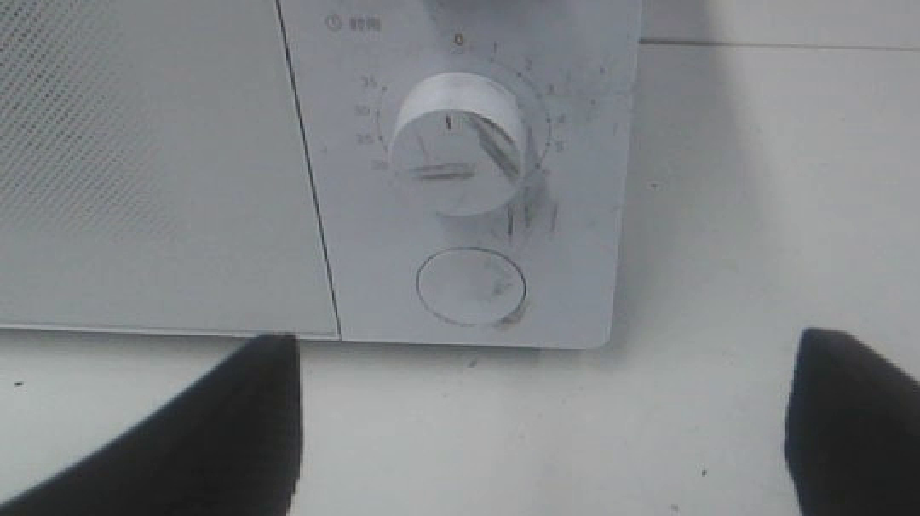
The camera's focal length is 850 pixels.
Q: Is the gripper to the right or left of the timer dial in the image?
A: right
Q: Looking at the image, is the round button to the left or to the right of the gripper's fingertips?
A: left
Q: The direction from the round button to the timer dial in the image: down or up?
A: up
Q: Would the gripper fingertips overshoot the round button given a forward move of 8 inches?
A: Yep
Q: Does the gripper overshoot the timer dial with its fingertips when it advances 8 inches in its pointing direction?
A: Yep
